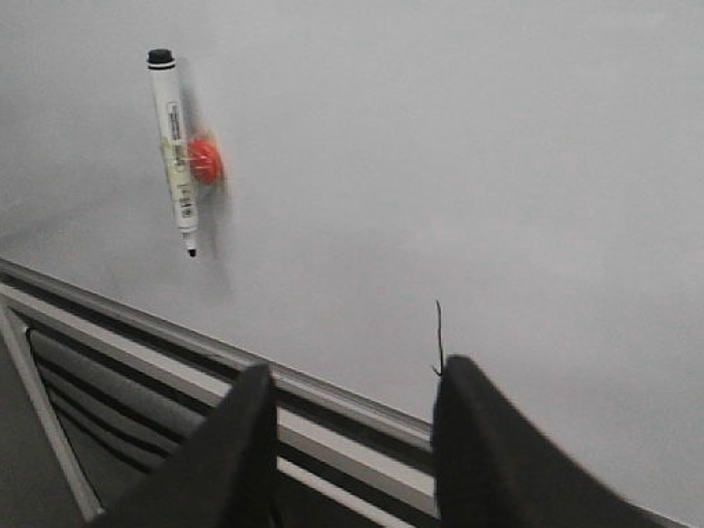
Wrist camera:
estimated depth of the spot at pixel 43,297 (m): 0.749
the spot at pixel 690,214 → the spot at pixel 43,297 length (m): 0.683
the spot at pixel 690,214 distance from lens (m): 0.249
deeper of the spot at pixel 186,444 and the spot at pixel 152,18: spot at pixel 152,18
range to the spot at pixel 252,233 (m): 0.428
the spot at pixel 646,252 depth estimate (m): 0.266
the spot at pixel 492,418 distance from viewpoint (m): 0.091
